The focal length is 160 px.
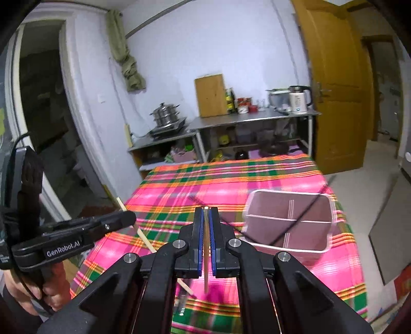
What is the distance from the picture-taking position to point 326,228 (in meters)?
0.183

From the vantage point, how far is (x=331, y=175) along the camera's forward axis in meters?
1.318

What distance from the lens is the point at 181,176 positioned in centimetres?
67.3

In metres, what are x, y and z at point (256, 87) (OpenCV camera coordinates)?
(0.535, -0.871, 1.387)

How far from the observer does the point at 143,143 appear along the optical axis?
143.9 centimetres

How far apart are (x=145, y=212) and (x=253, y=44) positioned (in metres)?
1.723

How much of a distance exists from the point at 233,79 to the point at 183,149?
88.1 cm

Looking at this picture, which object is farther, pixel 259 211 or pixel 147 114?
pixel 147 114

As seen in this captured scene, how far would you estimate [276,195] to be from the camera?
25.7 centimetres

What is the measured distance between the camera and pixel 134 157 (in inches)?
59.74

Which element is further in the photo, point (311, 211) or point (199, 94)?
point (199, 94)

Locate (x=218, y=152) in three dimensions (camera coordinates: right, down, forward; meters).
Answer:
(0.156, -0.211, 1.681)

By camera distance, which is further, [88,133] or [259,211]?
[88,133]

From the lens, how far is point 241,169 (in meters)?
0.603

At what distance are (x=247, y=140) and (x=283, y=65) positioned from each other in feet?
3.059

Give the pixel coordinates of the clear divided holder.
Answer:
(287, 222)

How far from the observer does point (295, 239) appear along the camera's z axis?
219 millimetres

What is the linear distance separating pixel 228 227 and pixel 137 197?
0.589m
